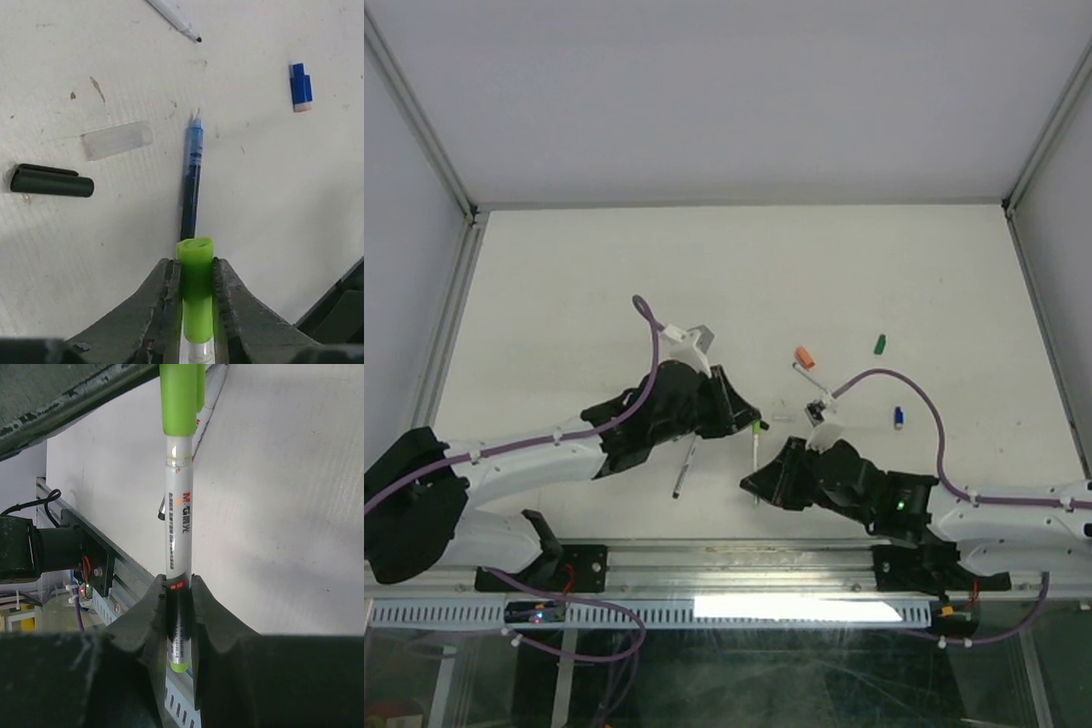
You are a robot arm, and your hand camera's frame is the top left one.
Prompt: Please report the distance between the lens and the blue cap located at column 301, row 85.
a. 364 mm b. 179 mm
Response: a.

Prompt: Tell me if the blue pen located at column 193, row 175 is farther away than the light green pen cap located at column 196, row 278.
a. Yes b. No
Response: a.

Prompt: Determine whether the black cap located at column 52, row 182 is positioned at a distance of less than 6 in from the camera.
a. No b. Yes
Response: a.

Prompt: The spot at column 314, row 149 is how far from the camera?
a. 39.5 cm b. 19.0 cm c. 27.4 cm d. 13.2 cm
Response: a.

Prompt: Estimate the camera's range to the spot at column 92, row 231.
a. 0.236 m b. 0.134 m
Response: a.

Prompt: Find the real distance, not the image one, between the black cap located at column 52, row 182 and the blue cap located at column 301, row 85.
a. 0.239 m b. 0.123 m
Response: a.

